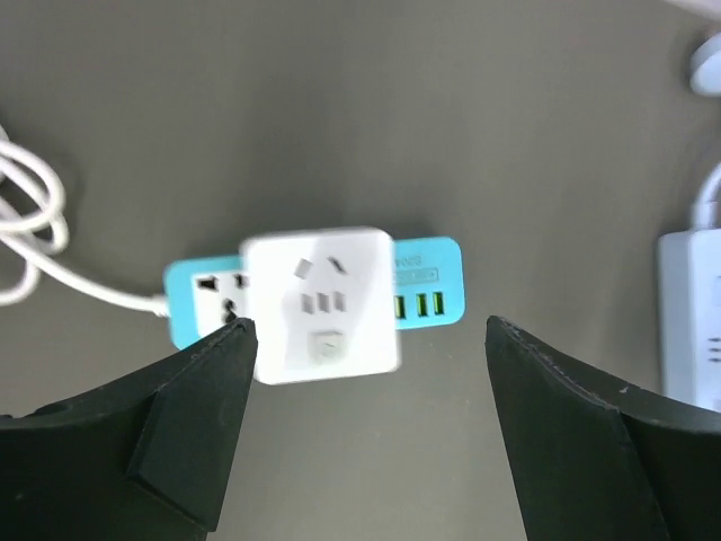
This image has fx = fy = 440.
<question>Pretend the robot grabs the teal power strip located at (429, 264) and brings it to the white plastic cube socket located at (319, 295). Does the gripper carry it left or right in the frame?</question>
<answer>Left</answer>
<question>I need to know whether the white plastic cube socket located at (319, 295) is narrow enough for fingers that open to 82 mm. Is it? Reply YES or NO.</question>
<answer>YES</answer>
